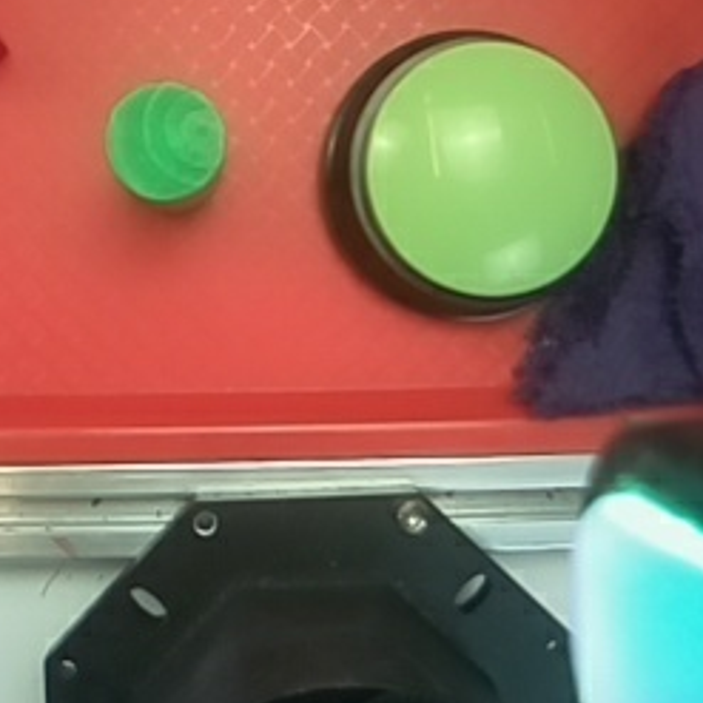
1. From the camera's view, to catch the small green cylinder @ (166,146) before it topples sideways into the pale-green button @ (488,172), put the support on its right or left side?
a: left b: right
b
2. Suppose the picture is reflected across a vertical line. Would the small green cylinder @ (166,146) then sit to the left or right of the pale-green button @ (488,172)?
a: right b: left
a
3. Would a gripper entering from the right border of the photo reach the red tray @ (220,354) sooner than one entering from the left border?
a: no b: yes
a
